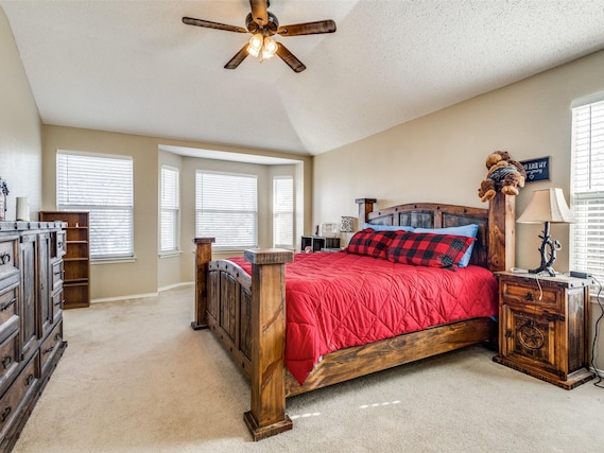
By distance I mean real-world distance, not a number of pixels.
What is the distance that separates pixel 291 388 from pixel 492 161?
2.66m

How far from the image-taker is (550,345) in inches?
89.4

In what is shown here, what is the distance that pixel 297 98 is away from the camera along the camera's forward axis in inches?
169

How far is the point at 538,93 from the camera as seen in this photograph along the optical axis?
2748 mm

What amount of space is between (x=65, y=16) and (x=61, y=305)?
2.58 m

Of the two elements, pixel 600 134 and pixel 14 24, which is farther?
pixel 14 24

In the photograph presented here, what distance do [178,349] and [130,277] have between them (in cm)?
246

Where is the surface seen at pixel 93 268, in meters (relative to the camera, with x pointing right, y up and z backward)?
(-3.02, -0.62, -4.60)

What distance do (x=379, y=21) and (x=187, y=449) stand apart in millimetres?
3404

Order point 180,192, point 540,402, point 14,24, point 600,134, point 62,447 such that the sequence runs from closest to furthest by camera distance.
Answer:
point 62,447, point 540,402, point 600,134, point 14,24, point 180,192

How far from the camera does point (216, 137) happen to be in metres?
5.09

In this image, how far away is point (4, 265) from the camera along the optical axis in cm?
162

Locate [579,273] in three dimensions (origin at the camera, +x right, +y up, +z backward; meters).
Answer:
(2.17, -0.36, -2.38)

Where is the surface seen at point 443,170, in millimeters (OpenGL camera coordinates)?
(1643, 654, -3576)

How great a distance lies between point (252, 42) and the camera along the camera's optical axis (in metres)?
2.42

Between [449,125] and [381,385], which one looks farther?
[449,125]

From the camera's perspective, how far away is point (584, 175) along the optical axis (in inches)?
98.0

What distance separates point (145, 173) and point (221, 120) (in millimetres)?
1467

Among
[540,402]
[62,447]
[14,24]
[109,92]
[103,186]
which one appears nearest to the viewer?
[62,447]

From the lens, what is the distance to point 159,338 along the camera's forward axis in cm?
318

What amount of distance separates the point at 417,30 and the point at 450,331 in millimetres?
2588

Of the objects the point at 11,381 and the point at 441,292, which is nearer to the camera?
the point at 11,381

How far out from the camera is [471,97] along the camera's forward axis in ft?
10.8
